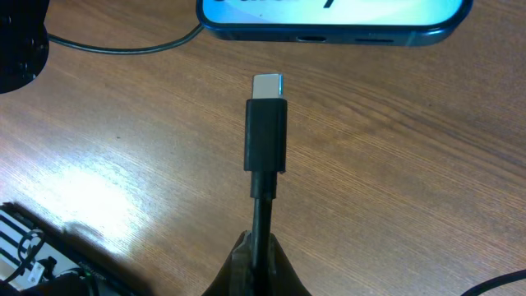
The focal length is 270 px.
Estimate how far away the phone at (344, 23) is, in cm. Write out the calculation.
Actual size ≈ 6.9 cm
Opposite edges: (202, 23), (459, 23)
Size in pixels = 459 - 202 = 257 px
Depth = focal length × actual size / size in pixels = 270 × 6.9 / 257 = 7.2 cm
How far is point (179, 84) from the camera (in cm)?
37.3
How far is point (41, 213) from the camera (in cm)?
40.2
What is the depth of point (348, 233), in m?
0.30
